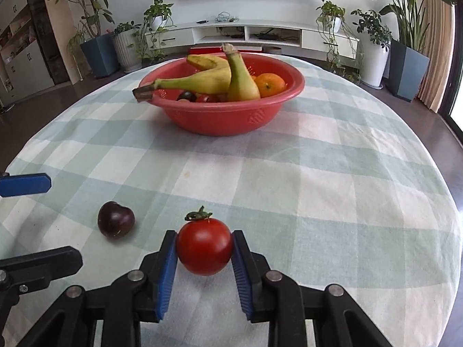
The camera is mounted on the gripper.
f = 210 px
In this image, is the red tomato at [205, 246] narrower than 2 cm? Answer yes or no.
no
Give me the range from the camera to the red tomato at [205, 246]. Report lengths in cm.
10.2 cm
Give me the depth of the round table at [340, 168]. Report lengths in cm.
17.3 cm
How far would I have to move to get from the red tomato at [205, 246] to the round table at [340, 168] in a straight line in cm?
15.7 cm
